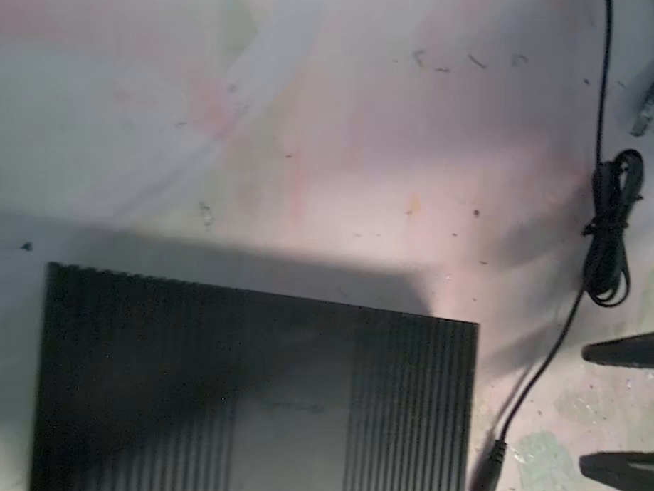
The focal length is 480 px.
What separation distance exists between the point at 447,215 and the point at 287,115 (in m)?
0.08

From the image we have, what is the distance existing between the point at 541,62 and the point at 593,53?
0.04 m

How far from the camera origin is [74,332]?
11.9 cm

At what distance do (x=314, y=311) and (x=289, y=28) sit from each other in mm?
98

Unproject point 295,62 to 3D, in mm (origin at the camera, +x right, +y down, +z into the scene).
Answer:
(-12, -59, 185)

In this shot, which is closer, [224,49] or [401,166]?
[224,49]

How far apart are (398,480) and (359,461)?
0.02 metres

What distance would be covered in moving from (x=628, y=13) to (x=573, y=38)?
0.04 m

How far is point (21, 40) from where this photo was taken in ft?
0.49

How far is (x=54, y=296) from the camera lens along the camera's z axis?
0.12m

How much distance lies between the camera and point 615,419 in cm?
24.2

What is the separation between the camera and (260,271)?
0.555 feet

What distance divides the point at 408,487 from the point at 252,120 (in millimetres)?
130

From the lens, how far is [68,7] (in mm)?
155

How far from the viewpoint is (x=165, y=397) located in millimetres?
125

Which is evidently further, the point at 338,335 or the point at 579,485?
the point at 579,485

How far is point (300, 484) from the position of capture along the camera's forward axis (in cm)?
13.9

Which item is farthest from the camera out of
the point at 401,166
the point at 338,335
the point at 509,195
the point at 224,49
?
the point at 509,195

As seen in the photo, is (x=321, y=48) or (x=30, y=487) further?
(x=321, y=48)

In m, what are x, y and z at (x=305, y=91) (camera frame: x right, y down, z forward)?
(-0.008, -0.050, 0.185)

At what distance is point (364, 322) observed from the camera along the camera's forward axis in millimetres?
155

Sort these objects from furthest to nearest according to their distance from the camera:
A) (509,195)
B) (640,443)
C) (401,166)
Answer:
(640,443) → (509,195) → (401,166)

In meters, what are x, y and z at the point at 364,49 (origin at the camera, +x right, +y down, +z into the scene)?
(0.014, -0.067, 0.198)
